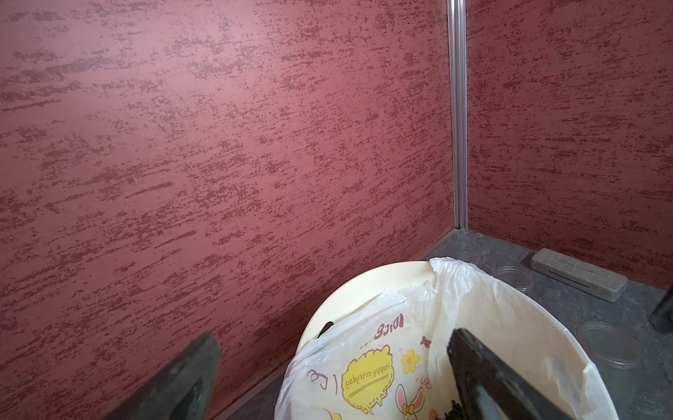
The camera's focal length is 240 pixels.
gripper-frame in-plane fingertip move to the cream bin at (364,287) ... 4.5cm right, then 16.3cm down
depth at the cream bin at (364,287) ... 34.2cm
